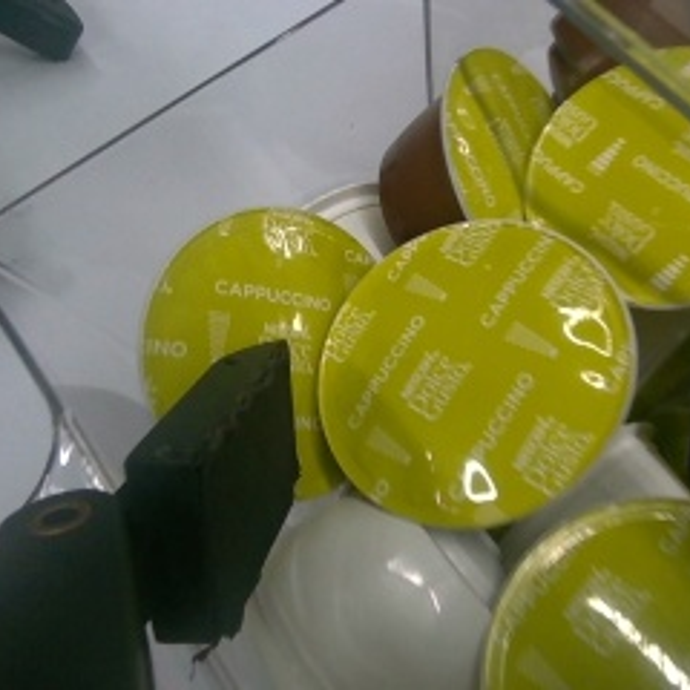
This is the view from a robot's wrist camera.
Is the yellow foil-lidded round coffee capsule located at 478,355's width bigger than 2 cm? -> yes
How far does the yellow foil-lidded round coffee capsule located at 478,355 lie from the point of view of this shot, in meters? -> about 0.099 m
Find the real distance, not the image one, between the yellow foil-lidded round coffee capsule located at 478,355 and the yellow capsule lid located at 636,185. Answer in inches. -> about 1.9 in
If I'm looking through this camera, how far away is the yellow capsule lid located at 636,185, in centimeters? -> about 11.7 cm
